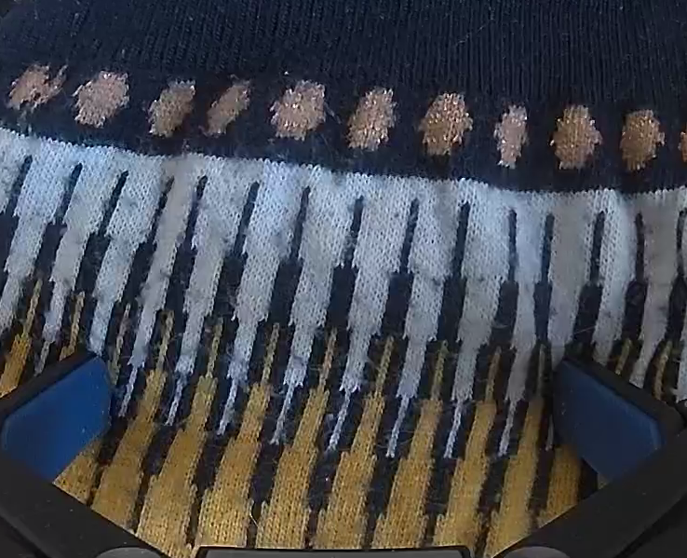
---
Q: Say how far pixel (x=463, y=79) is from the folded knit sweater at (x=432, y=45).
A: 0.9 cm.
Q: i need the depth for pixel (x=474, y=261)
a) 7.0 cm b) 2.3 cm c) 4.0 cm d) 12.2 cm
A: d
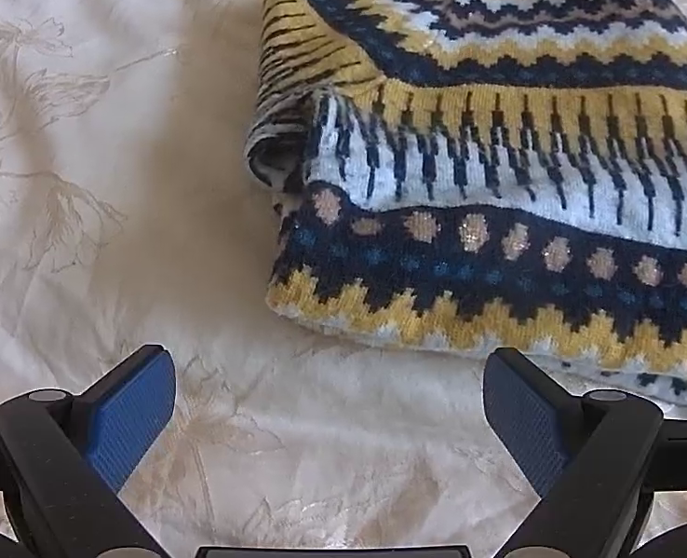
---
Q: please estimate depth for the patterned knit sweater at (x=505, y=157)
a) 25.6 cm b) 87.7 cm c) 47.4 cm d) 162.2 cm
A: a
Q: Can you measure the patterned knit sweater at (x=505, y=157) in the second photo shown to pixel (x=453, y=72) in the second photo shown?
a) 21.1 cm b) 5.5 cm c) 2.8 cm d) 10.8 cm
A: b
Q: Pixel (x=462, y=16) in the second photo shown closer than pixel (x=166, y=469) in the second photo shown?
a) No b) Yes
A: a
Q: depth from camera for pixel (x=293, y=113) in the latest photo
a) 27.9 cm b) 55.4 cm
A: a
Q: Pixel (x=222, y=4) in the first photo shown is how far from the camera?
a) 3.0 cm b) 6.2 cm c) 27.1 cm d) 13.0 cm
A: d
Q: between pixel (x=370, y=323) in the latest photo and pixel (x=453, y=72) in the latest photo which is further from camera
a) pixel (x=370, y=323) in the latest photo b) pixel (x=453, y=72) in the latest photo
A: b
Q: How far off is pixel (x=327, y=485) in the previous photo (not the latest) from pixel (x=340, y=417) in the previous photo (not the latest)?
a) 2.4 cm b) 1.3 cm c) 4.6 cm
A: b
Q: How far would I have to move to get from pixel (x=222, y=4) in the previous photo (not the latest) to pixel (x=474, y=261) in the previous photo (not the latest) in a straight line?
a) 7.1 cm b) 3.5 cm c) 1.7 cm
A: a
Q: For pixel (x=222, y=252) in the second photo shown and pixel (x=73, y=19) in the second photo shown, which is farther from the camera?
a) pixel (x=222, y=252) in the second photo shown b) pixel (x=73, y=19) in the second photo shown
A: b
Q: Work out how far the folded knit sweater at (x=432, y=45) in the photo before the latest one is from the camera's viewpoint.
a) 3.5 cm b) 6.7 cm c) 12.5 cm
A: c
